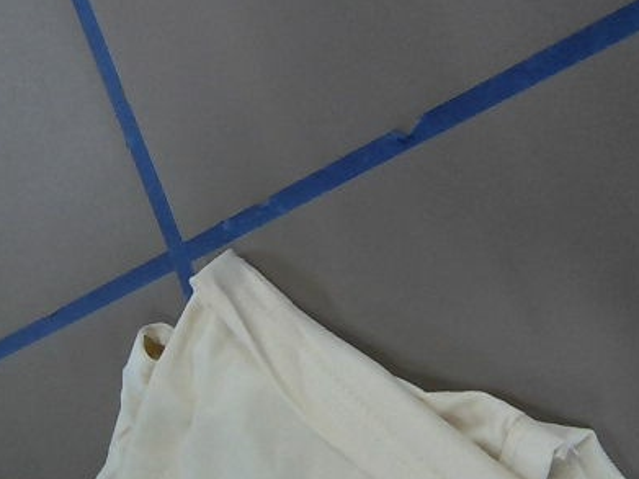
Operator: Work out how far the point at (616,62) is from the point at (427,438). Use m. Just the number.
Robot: 0.155
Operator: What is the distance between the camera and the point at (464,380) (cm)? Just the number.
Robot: 29.6
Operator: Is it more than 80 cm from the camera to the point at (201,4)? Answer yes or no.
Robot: No
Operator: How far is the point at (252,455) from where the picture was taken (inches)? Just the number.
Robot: 13.6
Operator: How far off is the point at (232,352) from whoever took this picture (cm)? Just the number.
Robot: 33.8
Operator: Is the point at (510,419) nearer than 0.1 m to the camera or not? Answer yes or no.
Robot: No
